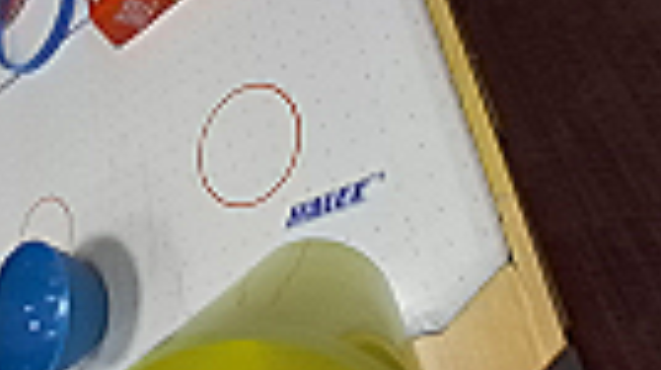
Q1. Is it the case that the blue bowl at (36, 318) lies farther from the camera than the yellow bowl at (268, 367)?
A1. yes

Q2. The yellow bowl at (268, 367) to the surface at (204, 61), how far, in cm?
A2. Around 40.2 cm.

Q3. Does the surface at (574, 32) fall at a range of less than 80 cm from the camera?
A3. no

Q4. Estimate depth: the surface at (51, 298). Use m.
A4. The surface at (51, 298) sits about 0.523 m away.

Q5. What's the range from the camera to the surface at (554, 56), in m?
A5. Estimated at 1.033 m.

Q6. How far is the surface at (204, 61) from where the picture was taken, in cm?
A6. The surface at (204, 61) sits about 48.4 cm away.

